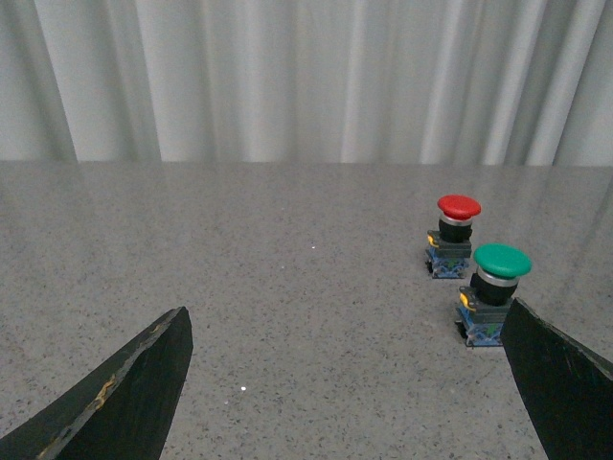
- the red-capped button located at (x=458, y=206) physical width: 3.6 cm.
